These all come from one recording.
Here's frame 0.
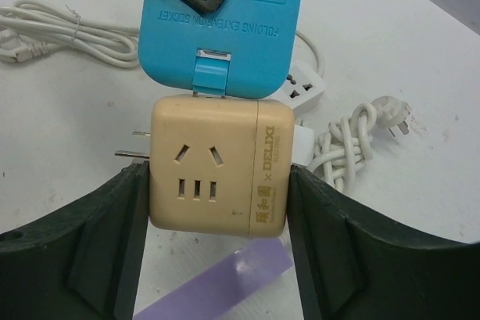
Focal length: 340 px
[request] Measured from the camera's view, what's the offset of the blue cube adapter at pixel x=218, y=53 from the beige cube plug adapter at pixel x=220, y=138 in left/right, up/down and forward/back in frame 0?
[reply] left 1 mm, up 36 mm and forward 12 mm
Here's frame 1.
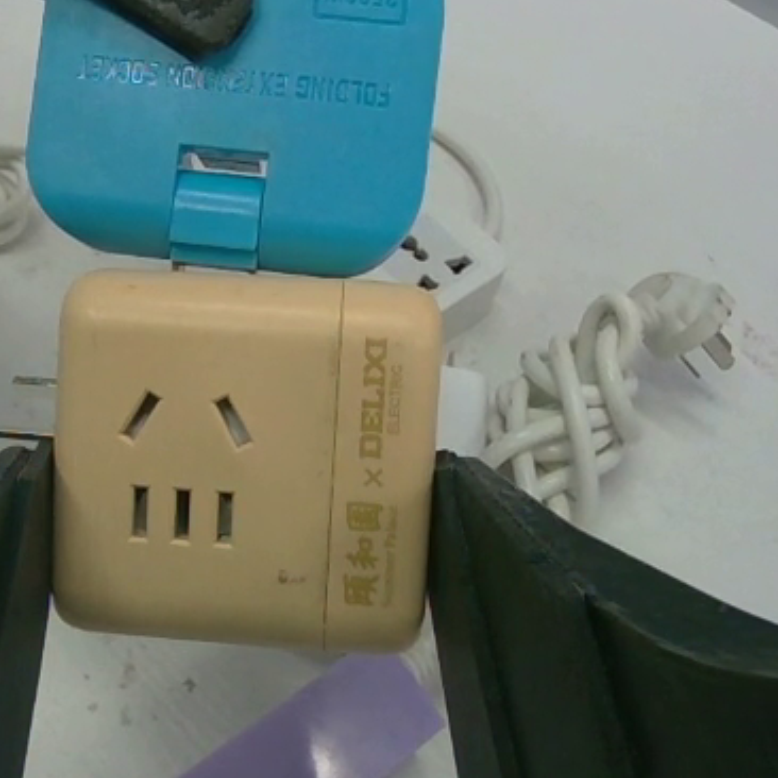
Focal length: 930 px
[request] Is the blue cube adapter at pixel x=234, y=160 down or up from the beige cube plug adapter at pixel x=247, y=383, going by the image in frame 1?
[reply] up
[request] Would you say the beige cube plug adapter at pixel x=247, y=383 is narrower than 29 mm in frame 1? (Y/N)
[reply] N
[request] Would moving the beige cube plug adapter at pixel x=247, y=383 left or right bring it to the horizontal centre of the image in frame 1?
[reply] right
